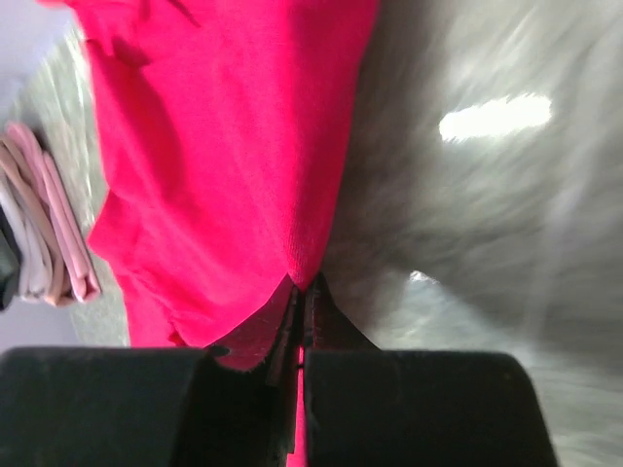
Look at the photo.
What depth does the camera see the point at 168,322 at, in centimetres? Format: JSON
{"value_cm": 27.7}
What depth does the camera see the point at 251,233 at, in centimetres? Format: JSON
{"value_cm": 19.4}
What depth does the camera see the point at 44,341 at, in centimetres? Format: JSON
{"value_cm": 67.2}
What depth does the camera see the point at 89,109 at, in centimetres? Format: JSON
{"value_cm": 30.7}
What depth does the camera see the point at 568,209 at, in centimetres? Format: JSON
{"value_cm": 10.5}
